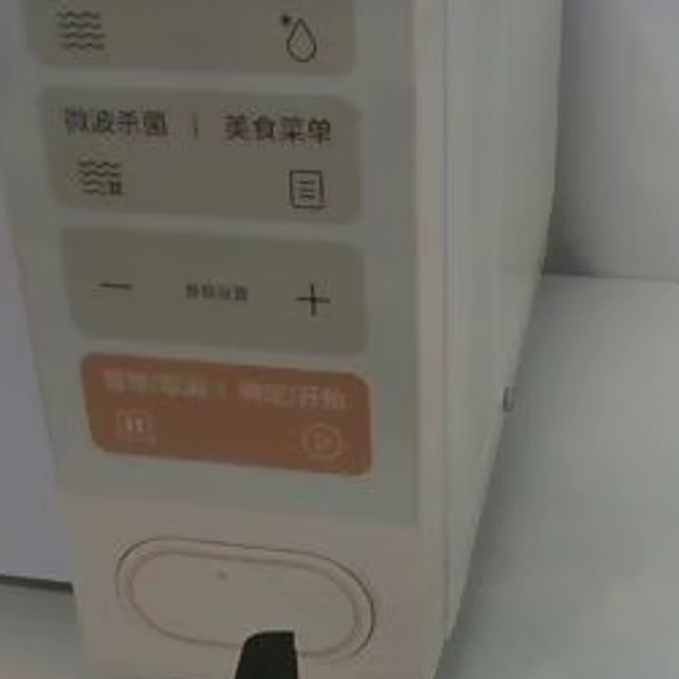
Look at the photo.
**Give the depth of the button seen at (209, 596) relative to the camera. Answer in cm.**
About 23.1 cm.

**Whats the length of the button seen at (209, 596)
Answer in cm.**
About 5.7 cm.

